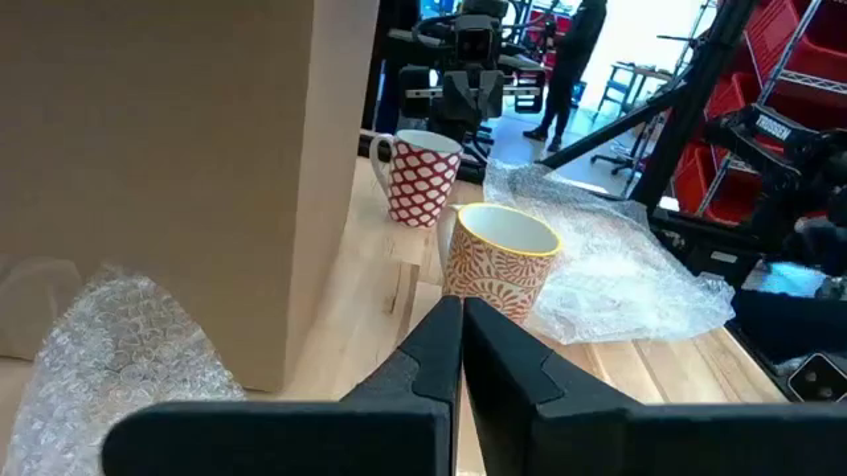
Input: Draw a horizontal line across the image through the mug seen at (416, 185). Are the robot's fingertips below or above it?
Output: In the image, the robot's fingertips are below the mug seen at (416, 185).
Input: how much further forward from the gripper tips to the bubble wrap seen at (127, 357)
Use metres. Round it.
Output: Estimated 0.08 metres.
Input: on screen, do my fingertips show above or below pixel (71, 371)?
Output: The fingertips appear above pixel (71, 371) in the image.
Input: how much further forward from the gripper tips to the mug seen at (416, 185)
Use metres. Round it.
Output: Estimated 0.39 metres.
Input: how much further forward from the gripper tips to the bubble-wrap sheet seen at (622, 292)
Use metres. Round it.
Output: Estimated 0.32 metres.
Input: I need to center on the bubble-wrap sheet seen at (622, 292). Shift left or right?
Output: For the bubble-wrap sheet seen at (622, 292), it's right.
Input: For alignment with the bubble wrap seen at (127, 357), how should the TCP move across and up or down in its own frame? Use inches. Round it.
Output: To center the bubble wrap seen at (127, 357) on the tool axis, the gripper moves 6 inches left and 3 inches down.
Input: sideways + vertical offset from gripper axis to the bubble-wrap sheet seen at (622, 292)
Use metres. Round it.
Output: Move the gripper 0.20 metres right and 0.15 metres down.
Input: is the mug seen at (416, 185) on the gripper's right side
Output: No.
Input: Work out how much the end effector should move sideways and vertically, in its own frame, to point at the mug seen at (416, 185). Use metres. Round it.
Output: Aligning the claw with the mug seen at (416, 185) in gripper coordinates takes 0.02 metres left and 0.05 metres down.
